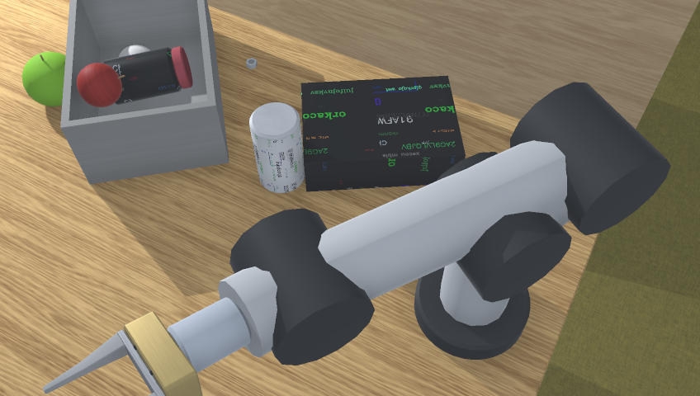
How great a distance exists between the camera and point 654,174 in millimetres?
645

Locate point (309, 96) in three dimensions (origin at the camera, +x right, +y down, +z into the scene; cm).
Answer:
(-5.8, -14.7, 98.1)

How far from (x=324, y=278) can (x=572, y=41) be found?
0.859 metres

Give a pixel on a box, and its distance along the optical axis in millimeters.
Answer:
[379,133], 938 millimeters

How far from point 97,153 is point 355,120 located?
0.356 metres

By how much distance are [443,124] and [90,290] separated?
0.521 m

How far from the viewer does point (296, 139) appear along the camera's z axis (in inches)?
34.83

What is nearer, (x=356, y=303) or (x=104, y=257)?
(x=356, y=303)

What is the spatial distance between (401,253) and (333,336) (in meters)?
0.106

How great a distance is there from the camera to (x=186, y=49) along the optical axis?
3.715 feet

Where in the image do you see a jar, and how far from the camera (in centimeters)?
[152,73], 96.5 centimeters

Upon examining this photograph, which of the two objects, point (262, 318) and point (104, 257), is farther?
point (104, 257)

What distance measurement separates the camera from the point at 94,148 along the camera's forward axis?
35.97 inches

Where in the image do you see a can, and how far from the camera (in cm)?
(277, 147), 87.3 cm

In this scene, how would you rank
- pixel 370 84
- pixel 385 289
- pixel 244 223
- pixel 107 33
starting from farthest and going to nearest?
1. pixel 107 33
2. pixel 370 84
3. pixel 244 223
4. pixel 385 289

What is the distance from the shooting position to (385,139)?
932 mm

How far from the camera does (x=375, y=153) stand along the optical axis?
3.009 ft

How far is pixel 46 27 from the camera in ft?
3.846

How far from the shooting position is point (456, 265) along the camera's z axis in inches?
28.49

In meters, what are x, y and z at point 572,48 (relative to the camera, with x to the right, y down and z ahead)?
(0.419, -0.282, 1.273)
